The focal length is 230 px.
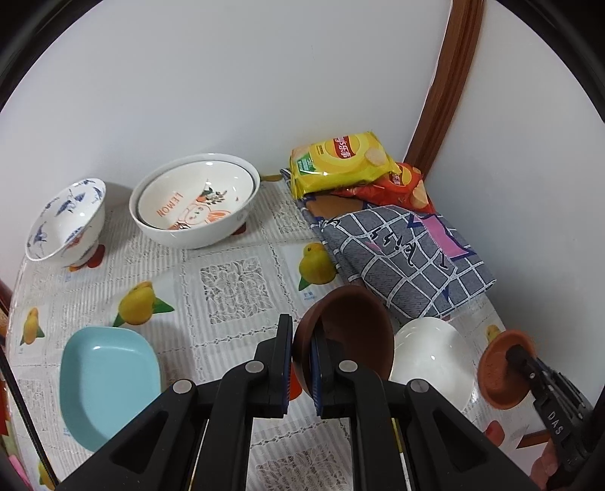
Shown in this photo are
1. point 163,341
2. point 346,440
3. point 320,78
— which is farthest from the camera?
point 320,78

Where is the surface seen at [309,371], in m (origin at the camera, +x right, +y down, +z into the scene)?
(0.005, 0.049, 0.098)

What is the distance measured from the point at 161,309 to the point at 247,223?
0.181 m

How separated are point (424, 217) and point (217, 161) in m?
0.374

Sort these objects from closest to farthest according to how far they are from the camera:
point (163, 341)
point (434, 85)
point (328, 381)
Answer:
point (328, 381) → point (163, 341) → point (434, 85)

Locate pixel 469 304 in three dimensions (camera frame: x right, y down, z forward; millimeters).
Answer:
(286, 71, 311)

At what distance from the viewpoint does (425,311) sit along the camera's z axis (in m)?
0.216

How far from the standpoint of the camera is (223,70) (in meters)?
0.255

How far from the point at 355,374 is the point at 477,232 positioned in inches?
21.76

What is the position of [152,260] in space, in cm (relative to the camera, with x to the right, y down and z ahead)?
(-20.6, -0.3, 28.2)

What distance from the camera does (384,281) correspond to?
0.813 ft

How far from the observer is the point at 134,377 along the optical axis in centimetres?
17.5

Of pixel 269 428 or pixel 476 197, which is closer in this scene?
pixel 269 428

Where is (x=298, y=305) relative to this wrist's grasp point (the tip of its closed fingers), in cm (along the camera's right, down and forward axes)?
(0.0, 1.6, 14.5)

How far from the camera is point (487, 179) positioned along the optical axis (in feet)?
1.204

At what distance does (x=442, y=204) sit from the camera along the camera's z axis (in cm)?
51.3

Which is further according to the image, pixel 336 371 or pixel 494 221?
pixel 494 221

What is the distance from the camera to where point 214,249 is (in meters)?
0.309

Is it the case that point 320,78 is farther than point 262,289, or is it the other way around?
point 320,78

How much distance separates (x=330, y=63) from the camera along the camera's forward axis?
0.975ft

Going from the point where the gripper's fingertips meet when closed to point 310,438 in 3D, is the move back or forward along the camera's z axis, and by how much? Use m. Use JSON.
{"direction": "forward", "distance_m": 0.054}

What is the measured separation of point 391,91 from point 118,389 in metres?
0.672

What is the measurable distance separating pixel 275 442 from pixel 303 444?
29 millimetres

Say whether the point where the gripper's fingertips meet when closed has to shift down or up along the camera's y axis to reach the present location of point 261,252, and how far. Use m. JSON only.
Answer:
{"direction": "up", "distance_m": 0.048}

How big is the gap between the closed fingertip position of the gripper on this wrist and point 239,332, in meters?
0.139

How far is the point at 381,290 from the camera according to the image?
25.0 cm

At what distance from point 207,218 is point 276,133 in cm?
20.6
